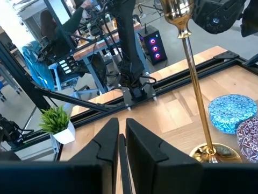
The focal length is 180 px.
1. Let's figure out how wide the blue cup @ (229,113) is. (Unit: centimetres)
Close to 6.7 cm.
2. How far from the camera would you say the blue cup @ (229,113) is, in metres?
The blue cup @ (229,113) sits about 0.257 m away.
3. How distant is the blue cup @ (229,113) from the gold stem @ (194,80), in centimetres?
Around 12.7 cm.
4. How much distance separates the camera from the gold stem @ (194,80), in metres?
0.179 m, roughly.
